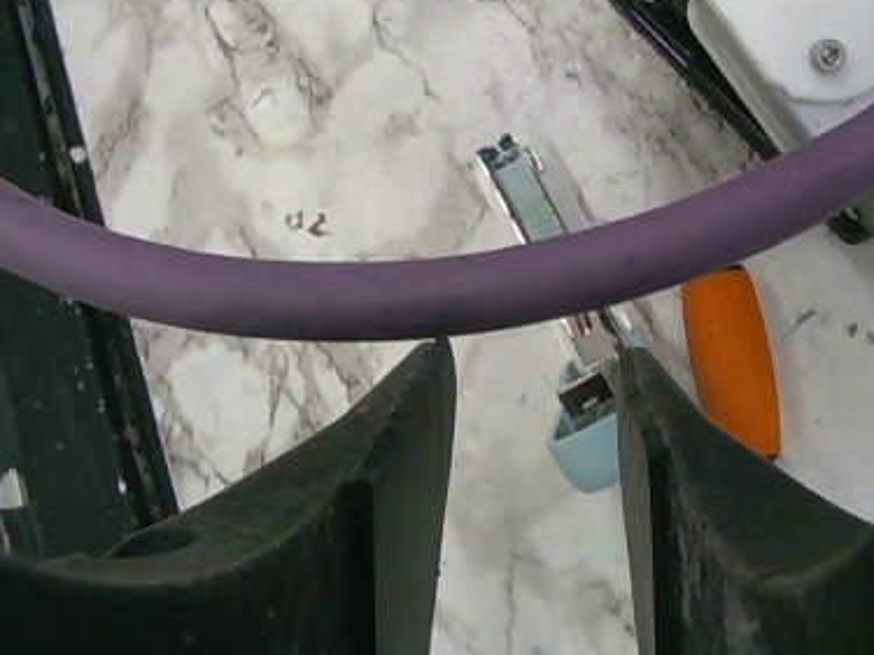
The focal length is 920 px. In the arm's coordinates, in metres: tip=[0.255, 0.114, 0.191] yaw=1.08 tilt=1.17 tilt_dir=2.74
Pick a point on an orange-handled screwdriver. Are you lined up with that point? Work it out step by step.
Orange-handled screwdriver: pixel (732, 371)
Going straight down, the gripper lands at: (607, 415)
Error right in the image ~ 0.025 m
Error up in the image ~ 0.023 m
Image right, in the arm's axes = (cos(yaw), sin(yaw)) = (cos(1.08), sin(1.08)) = (0.471, 0.882)
Image up, in the arm's axes = (-sin(yaw), cos(yaw)) = (-0.882, 0.471)
Move = error right * image right + error up * image up = 0.025 * (0.471, 0.882) + 0.023 * (-0.882, 0.471) = (-0.009, 0.033) m
Target = tip + move = (0.255, 0.114) + (-0.009, 0.033) = (0.246, 0.147) m
Distance to move = sqrt((-0.009)**2 + 0.033**2) = 0.034 m
Lined up (within 0.02 m)? 0.034 >= 0.02, so no
